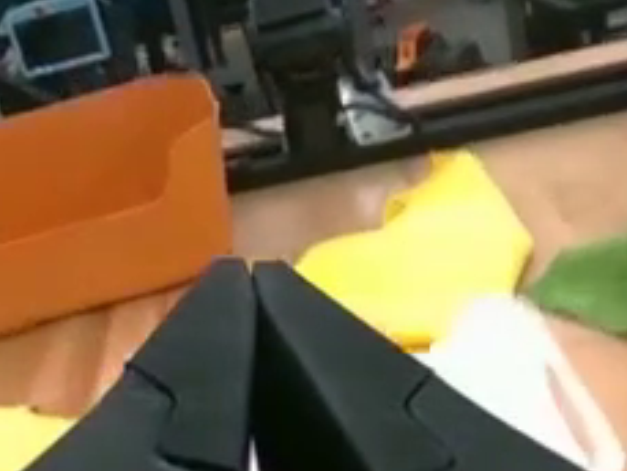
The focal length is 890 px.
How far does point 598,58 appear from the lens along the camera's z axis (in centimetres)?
88.0

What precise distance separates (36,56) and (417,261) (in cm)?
225.2

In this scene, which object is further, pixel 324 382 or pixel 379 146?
pixel 379 146

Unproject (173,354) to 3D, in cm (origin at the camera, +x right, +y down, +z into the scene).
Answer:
(-1.2, 1.0, 7.8)

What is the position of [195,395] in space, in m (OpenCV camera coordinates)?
(-0.010, 0.012, 0.071)

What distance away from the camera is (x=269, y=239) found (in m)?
0.706

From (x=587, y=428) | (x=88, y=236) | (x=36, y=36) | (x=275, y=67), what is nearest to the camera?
(x=587, y=428)

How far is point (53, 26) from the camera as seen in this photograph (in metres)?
2.527

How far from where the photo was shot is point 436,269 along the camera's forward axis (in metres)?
0.565

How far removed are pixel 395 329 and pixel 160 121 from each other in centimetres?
33.7

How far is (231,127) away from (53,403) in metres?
0.449

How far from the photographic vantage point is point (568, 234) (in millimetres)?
627

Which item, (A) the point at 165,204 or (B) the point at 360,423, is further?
(A) the point at 165,204

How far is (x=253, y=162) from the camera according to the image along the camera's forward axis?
80.2 cm

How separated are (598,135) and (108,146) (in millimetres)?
405

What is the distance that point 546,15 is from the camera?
219.6cm

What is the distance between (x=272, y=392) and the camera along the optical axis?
90 mm
